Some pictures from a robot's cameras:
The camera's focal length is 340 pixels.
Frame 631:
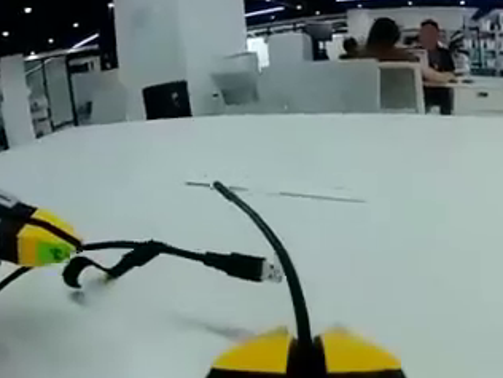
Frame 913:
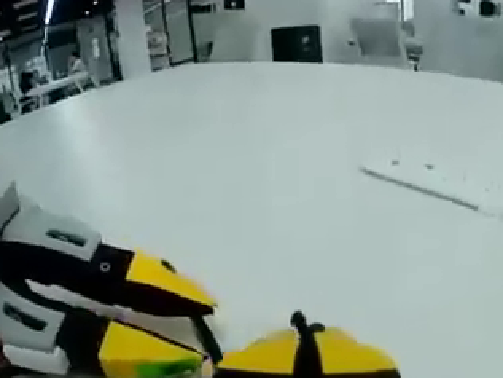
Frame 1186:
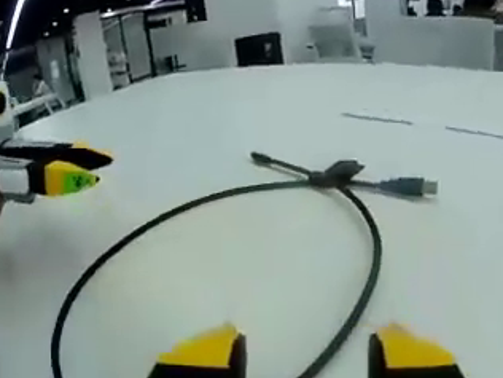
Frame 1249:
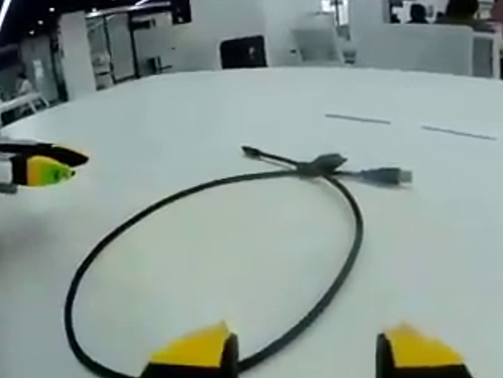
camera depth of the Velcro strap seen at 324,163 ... 38 centimetres.
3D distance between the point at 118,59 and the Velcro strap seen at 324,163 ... 703 centimetres.
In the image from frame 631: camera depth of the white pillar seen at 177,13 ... 262 centimetres.
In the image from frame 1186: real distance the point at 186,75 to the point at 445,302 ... 150 centimetres.
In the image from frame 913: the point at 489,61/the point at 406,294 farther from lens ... The point at 489,61.
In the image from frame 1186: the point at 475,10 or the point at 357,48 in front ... The point at 475,10.
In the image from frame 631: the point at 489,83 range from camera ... 175 centimetres.
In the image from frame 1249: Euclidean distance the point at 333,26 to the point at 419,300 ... 272 centimetres.
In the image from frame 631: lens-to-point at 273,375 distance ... 8 centimetres.
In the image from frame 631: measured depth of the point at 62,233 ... 24 centimetres.
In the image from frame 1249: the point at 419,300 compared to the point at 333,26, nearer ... The point at 419,300.
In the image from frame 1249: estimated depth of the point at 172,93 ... 104 centimetres.
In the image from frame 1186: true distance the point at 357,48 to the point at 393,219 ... 256 centimetres.
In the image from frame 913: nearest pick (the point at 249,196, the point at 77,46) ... The point at 249,196.
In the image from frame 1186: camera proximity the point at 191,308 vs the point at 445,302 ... The point at 445,302.
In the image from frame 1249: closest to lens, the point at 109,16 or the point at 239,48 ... The point at 239,48.
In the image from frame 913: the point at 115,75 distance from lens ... 654 centimetres.
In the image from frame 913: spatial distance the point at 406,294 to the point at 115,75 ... 749 centimetres.
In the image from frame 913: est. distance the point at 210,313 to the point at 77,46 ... 738 centimetres.
